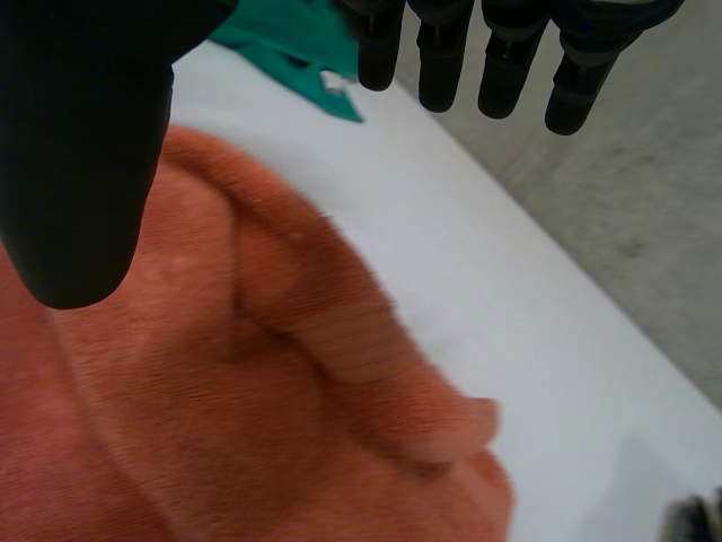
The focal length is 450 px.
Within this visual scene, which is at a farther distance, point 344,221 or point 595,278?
point 595,278

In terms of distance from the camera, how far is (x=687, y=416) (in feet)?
1.683

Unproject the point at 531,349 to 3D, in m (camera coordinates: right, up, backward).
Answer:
(0.173, -0.081, -0.440)

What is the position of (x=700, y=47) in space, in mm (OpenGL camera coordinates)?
(417, 267, -536)

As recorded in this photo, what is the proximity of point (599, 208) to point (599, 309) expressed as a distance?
15.6 centimetres

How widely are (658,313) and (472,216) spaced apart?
303 millimetres

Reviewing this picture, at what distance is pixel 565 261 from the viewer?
0.640m

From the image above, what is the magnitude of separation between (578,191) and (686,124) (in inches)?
5.88

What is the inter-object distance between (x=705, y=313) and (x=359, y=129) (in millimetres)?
513

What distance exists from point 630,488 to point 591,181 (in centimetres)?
42.7

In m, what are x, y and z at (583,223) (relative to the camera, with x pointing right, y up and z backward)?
(0.338, 0.066, -0.659)

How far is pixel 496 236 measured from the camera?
0.575 metres

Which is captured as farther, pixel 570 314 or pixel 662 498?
pixel 570 314

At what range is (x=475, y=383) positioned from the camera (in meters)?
0.366

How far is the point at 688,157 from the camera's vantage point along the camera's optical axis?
0.560 m

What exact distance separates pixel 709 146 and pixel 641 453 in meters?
0.389

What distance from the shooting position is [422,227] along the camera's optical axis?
0.494 m

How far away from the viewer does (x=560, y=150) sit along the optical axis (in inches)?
26.13

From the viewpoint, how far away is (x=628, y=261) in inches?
24.69

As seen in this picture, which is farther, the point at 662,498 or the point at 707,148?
the point at 707,148

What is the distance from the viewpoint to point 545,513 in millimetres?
312
